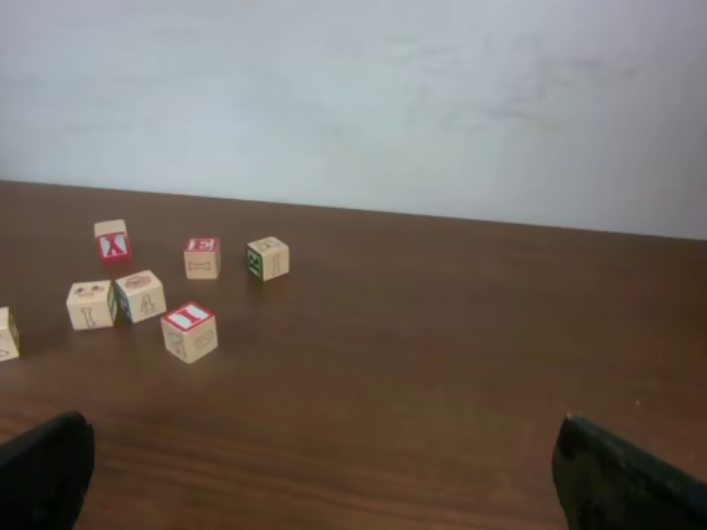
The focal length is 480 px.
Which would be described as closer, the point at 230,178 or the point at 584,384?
the point at 584,384

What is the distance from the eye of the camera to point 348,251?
53.1 centimetres

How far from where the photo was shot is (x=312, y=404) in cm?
33.0

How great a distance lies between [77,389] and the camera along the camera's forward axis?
32.4 centimetres

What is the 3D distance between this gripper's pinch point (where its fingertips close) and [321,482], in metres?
0.206

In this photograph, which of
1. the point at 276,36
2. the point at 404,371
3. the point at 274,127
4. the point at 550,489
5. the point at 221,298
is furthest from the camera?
the point at 274,127

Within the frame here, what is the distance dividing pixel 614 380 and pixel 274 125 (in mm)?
452

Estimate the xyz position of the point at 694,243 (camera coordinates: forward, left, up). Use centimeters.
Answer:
(59.9, -40.8, 2.6)

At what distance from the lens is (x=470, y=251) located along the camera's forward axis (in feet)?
1.800

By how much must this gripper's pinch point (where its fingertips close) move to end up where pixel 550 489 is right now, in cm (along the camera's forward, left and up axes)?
(19.1, -12.1, -9.7)

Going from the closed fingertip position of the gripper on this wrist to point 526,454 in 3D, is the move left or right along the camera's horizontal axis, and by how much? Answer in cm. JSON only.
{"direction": "right", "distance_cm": 11.5}

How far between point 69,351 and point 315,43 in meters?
0.412

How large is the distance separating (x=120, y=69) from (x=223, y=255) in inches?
11.36

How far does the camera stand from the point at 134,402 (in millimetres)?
319

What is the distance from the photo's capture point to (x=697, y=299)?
0.486 m

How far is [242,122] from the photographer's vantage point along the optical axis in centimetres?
59.4

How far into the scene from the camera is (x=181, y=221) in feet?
1.872

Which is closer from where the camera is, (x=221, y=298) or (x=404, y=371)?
(x=404, y=371)

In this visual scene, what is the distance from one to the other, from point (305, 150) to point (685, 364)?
447mm

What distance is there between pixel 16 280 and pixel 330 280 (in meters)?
0.304

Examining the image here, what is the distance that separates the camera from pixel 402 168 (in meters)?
0.605

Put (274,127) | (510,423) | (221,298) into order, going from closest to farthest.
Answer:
(510,423), (221,298), (274,127)

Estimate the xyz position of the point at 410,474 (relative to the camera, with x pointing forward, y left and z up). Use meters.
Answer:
(0.287, -0.033, -0.125)

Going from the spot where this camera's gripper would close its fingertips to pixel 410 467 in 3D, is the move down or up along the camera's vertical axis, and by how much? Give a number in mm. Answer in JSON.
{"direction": "down", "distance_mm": 88}

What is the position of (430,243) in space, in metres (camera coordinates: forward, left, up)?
(0.558, -0.088, 0.025)

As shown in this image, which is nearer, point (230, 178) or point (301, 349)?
point (301, 349)

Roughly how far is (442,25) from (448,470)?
0.451 m
